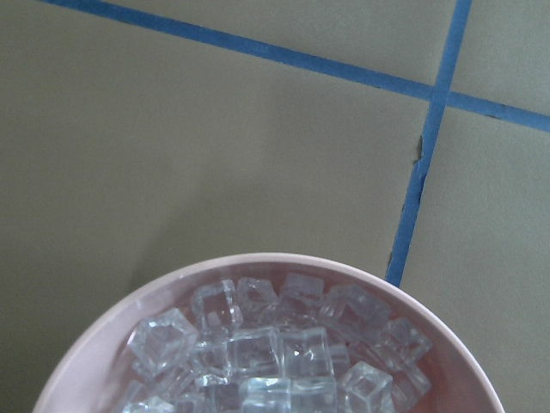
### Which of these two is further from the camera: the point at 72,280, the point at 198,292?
the point at 72,280

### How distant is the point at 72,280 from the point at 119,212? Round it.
2 inches

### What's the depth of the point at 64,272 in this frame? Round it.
10 inches

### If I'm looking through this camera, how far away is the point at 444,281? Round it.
10 inches

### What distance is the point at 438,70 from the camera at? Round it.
10 inches

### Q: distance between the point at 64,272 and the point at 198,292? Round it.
4 inches

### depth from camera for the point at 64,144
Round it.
10 inches

